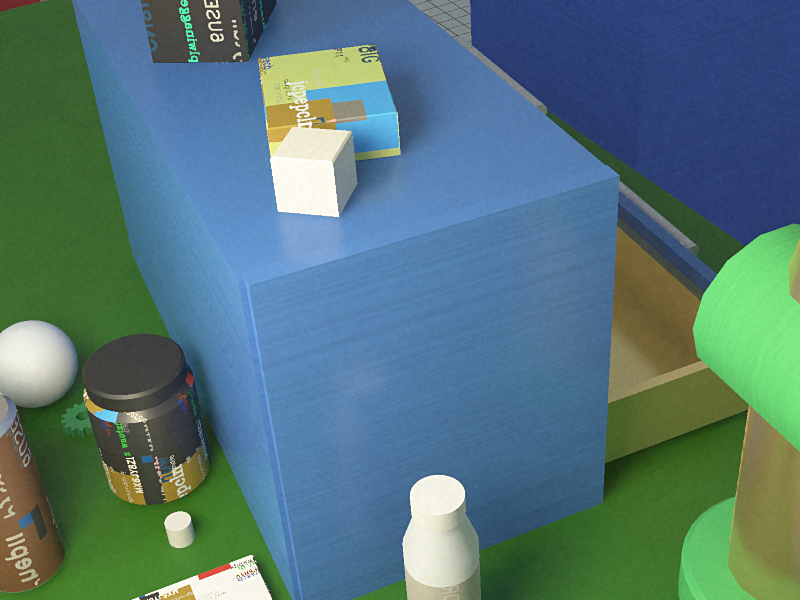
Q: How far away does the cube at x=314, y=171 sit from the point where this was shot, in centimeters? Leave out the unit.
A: 62
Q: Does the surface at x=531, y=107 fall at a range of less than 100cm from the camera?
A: Yes.
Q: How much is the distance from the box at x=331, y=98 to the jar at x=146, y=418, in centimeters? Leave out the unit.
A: 25
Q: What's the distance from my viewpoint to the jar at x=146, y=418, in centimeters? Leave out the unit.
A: 78
